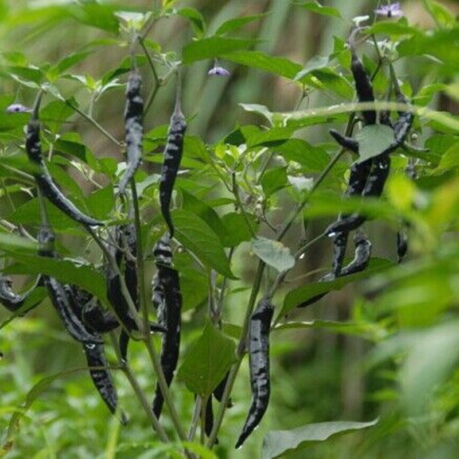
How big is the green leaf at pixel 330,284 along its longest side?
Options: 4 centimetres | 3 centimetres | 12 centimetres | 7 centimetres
7 centimetres
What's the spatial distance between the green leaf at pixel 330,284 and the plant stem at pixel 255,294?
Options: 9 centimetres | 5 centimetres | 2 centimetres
5 centimetres
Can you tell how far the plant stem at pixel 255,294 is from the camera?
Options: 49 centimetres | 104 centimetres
104 centimetres
